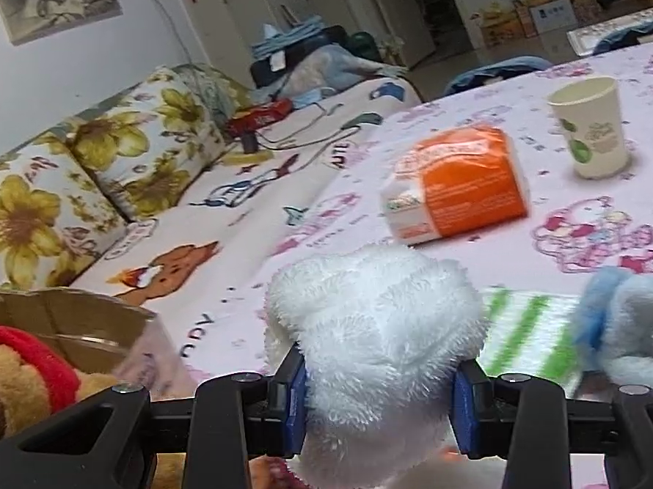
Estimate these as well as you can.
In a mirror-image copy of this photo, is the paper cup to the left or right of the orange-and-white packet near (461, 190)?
left
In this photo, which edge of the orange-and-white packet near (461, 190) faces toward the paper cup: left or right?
right
